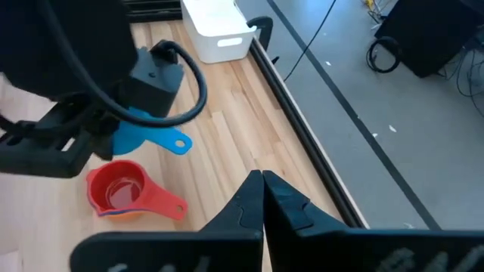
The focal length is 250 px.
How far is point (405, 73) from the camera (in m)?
2.110
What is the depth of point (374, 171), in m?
1.511
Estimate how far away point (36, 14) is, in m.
0.101
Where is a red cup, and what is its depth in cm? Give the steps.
Position in the image: (125, 193)
Edge pixels: (136, 215), (137, 164)
Apparent span = √((137 − 136)² + (215 − 164)²) = 51 px
Actual span ≈ 7.5 cm
Depth = focal length × actual span ÷ apparent span = 250 × 7.5 ÷ 51 = 36.8 cm
